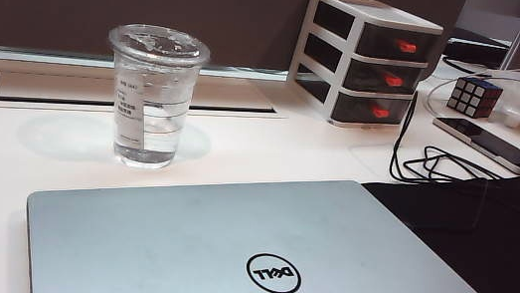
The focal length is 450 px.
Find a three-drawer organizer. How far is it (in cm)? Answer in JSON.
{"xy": [362, 52], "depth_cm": 61.4}
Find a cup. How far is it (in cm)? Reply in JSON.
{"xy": [158, 60], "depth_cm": 38.9}
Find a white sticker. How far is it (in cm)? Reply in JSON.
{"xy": [129, 85], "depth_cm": 40.7}
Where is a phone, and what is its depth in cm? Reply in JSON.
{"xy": [478, 139], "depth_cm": 70.4}
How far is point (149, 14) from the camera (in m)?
0.652
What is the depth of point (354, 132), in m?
0.653
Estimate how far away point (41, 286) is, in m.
0.271
